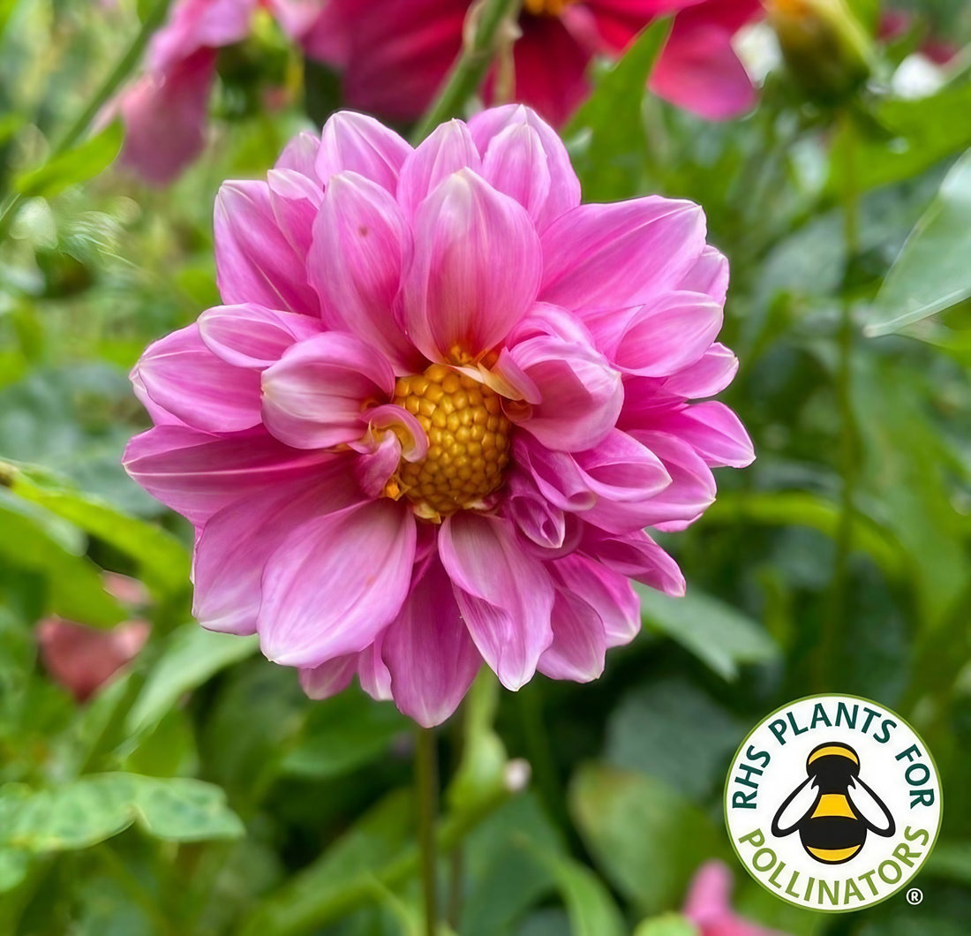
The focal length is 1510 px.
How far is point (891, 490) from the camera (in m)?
0.326
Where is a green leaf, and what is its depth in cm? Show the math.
Pixel: (809, 518)
Opposite edges: (718, 495), (903, 549)
Span in pixels = √((903 − 718)² + (549 − 495)²) = 193 px
Real span ≈ 4.2 cm
Depth = focal length × real span / span in pixels = 1510 × 4.2 / 193 = 32.9 cm
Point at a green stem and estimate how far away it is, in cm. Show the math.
Pixel: (847, 421)
Opposite edges: (821, 685), (847, 115)
Span in pixels = √((847 − 821)² + (685 − 115)²) = 571 px
Real span ≈ 11.6 cm
Depth = focal length × real span / span in pixels = 1510 × 11.6 / 571 = 30.7 cm
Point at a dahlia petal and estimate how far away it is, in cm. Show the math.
Pixel: (212, 468)
Opposite edges: (126, 468), (332, 456)
Span in pixels = √((332 − 126)² + (468 − 456)²) = 206 px
Real span ≈ 2.7 cm
Depth = focal length × real span / span in pixels = 1510 × 2.7 / 206 = 19.8 cm
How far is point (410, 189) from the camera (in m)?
0.196
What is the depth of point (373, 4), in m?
0.296
